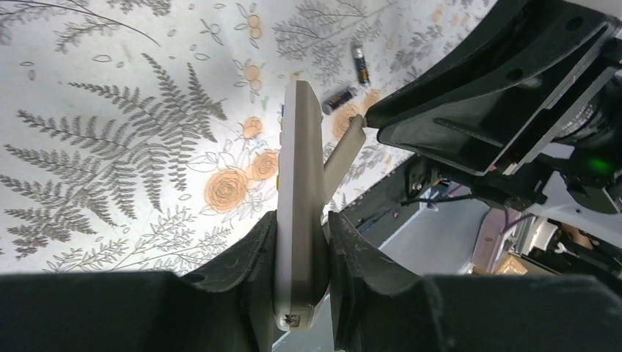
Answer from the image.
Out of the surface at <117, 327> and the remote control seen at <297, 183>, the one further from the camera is the remote control seen at <297, 183>.
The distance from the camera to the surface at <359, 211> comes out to 0.42 m.
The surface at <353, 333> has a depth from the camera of 0.07 m.
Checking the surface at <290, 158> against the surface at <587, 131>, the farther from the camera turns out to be the surface at <587, 131>.
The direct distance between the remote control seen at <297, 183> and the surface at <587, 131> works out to 0.21 m.
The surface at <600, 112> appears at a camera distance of 0.20 m.
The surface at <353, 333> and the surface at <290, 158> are 0.09 m apart.
